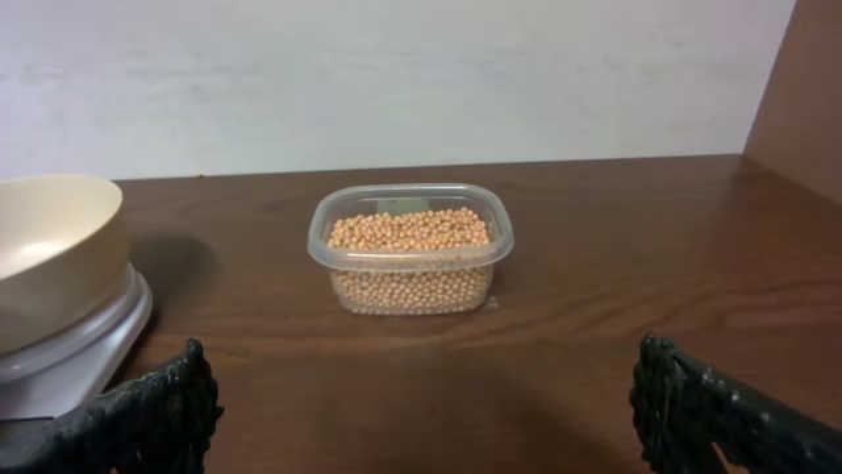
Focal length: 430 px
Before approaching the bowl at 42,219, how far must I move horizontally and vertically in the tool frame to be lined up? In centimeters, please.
left: 30.9 centimeters and down: 6.1 centimeters

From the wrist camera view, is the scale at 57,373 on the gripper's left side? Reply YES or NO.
YES

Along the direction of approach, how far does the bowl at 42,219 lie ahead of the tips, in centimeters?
24.7 centimeters

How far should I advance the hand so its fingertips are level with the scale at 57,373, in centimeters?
14.0 centimeters

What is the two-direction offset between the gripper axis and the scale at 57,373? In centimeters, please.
left: 23.6 centimeters and down: 12.6 centimeters

